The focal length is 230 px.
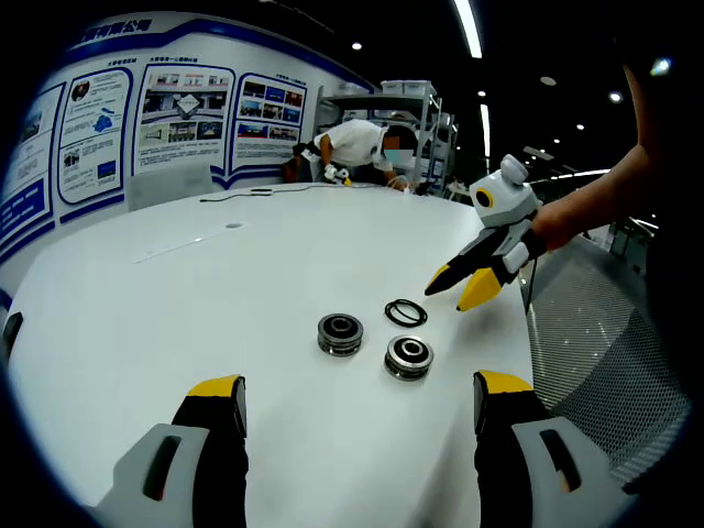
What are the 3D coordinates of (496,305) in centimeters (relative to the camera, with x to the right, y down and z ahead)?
(21.4, 5.4, 30.8)

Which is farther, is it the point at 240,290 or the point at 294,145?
the point at 294,145

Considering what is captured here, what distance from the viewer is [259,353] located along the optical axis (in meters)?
0.186

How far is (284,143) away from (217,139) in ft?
2.896

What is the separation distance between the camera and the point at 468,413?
148 mm

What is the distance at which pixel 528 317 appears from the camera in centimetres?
30.2

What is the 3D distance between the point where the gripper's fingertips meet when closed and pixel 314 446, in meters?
0.066

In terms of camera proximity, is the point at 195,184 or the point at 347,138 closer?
the point at 195,184

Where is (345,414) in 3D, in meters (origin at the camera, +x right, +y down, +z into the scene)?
(-0.008, 0.105, 0.146)

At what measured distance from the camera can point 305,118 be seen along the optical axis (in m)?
2.424

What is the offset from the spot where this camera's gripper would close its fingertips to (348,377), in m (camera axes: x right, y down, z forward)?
(-0.010, 0.031, 0.062)

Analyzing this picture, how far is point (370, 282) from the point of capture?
12.99 inches

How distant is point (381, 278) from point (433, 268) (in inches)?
4.63

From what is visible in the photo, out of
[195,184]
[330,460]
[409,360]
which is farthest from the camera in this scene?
[195,184]

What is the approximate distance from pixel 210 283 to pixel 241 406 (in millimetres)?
241

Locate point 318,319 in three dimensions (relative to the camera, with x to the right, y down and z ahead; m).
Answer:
(-0.041, 0.053, 0.242)

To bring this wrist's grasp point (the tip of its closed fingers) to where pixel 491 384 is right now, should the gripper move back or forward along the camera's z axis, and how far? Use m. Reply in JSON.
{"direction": "back", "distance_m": 0.029}

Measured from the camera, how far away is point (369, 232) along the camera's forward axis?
1.782ft

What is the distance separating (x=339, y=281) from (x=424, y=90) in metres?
2.649

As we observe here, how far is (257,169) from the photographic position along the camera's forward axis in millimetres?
2234

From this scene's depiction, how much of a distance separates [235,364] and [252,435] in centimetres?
6.9

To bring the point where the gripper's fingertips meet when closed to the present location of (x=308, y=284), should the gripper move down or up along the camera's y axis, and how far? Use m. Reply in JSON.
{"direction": "up", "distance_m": 0.039}

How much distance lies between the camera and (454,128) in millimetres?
3031

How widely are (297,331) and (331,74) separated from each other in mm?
3477

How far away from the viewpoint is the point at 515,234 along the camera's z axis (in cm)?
20.8

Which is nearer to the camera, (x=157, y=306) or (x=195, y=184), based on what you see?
(x=157, y=306)

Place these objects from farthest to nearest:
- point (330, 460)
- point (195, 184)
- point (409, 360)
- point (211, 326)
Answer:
point (195, 184) > point (211, 326) > point (409, 360) > point (330, 460)
